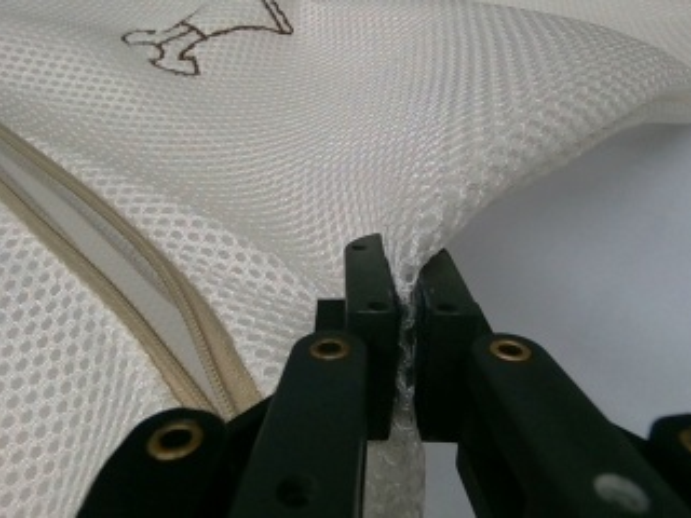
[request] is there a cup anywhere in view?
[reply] no, there's no cup
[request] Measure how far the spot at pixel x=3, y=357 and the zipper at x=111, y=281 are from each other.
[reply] 34mm.
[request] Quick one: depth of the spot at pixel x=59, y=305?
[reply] 140mm.
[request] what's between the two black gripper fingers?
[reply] a pinched fold of the white fabric is between the gripper fingers.
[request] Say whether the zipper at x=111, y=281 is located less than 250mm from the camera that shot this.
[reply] Yes.
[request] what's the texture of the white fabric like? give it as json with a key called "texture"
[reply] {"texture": "mesh with small holes"}
